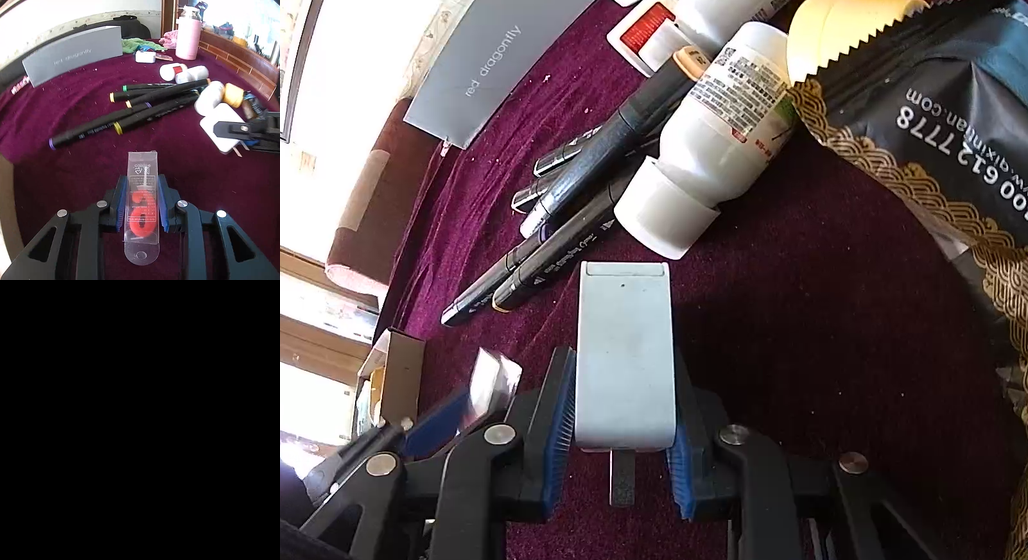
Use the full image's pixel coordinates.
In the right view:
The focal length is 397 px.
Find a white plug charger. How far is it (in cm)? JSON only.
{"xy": [625, 354], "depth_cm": 9.0}
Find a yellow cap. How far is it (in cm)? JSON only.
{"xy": [834, 27], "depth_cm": 7.0}
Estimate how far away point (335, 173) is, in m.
2.027
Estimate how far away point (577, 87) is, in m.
0.268
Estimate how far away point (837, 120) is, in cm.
6.2
